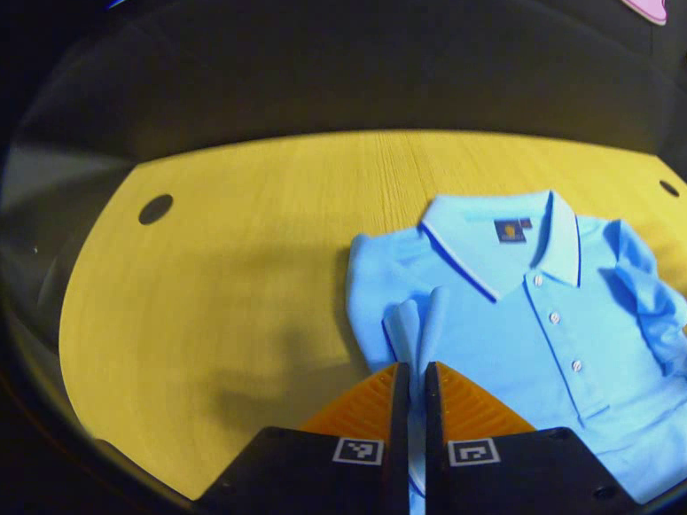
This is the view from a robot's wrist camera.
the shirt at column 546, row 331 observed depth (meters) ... 0.166
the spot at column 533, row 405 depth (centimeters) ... 13.3
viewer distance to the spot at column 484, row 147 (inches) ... 12.7
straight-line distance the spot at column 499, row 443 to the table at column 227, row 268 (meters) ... 0.245
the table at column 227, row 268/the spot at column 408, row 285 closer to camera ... spot at column 408, row 285
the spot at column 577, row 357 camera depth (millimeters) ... 145
